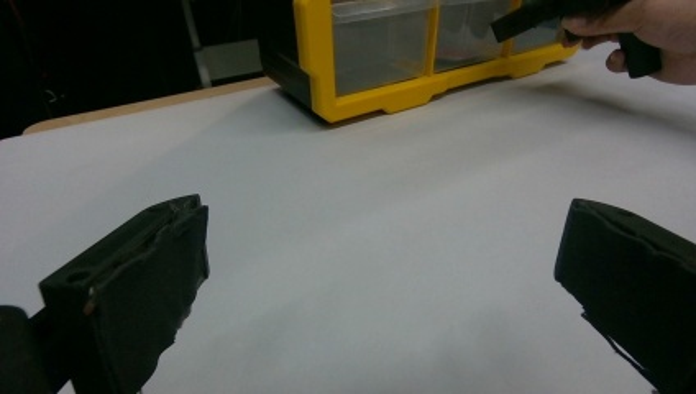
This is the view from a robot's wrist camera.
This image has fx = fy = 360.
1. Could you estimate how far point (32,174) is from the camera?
Around 287mm.
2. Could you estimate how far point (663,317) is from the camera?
Around 64mm.
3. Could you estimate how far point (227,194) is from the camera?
Around 257mm.
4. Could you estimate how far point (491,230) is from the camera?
Around 219mm.
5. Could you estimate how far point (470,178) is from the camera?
Around 266mm.
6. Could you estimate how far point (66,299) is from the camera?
Around 55mm.
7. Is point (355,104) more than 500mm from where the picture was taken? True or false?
False.
